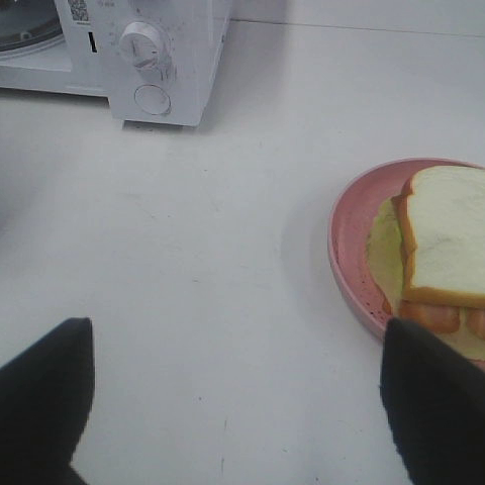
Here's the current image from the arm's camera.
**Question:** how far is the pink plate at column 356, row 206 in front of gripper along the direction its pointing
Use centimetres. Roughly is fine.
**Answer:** 32

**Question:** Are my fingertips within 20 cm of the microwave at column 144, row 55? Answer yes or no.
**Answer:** no

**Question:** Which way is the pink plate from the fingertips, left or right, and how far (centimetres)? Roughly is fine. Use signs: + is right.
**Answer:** 11

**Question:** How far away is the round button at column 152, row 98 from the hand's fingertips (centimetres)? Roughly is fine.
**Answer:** 42

